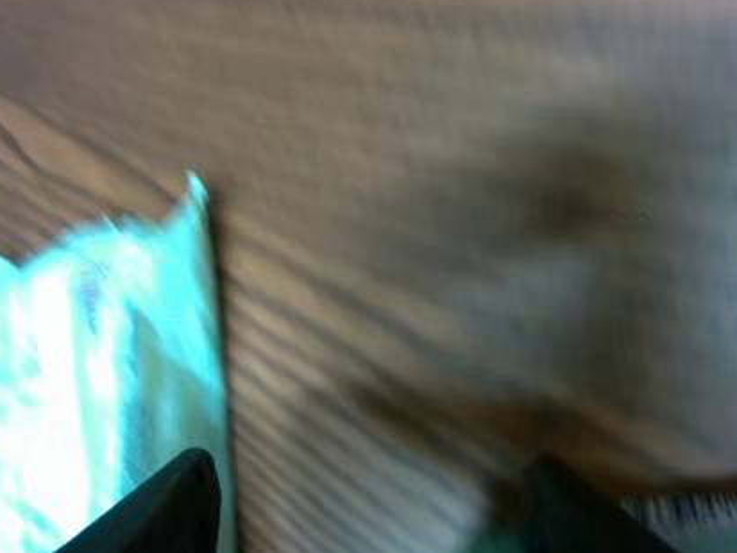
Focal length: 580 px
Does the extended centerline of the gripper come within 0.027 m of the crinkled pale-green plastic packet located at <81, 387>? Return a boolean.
False

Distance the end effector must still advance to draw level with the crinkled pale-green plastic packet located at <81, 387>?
0.025 m forward.

